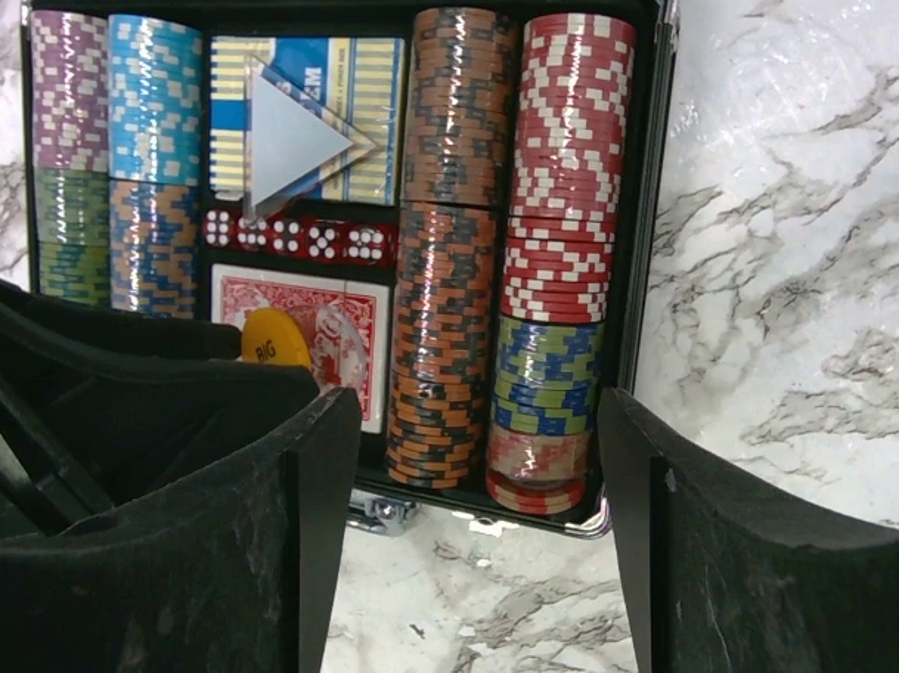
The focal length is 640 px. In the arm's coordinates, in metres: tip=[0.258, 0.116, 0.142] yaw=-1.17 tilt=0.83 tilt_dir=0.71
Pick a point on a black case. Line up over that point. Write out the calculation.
Black case: pixel (254, 0)
Going straight down, the gripper lands at: (567, 354)
Gap right in the picture ~ -0.123 m
Gap up in the picture ~ 0.137 m
Picture right, in the arm's axes = (cos(yaw), sin(yaw)) = (cos(-1.17), sin(-1.17)) = (0.390, -0.921)
Picture up, in the arm's axes = (-sin(yaw), cos(yaw)) = (0.921, 0.390)
Move = gap right * picture right + gap up * picture up = -0.123 * (0.390, -0.921) + 0.137 * (0.921, 0.390) = (0.078, 0.167) m
Target = tip + move = (0.258, 0.116) + (0.078, 0.167) = (0.336, 0.283) m
Distance to move = sqrt(0.078**2 + 0.167**2) = 0.184 m
Lined up to begin with (within 0.02 m)? 0.184 >= 0.02, so no
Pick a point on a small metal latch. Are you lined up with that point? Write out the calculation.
Small metal latch: pixel (381, 514)
Going straight down, the gripper lands at: (567, 354)
Gap right in the picture ~ -0.095 m
Gap up in the picture ~ -0.081 m
Picture right, in the arm's axes = (cos(yaw), sin(yaw)) = (cos(-1.17), sin(-1.17)) = (0.390, -0.921)
Picture up, in the arm's axes = (-sin(yaw), cos(yaw)) = (0.921, 0.390)
Move = gap right * picture right + gap up * picture up = -0.095 * (0.390, -0.921) + (-0.081) * (0.921, 0.390) = (-0.112, 0.056) m
Target = tip + move = (0.258, 0.116) + (-0.112, 0.056) = (0.146, 0.172) m
Distance to move = sqrt((-0.112)**2 + 0.056**2) = 0.125 m
Lined up (within 0.02 m)? 0.125 >= 0.02, so no
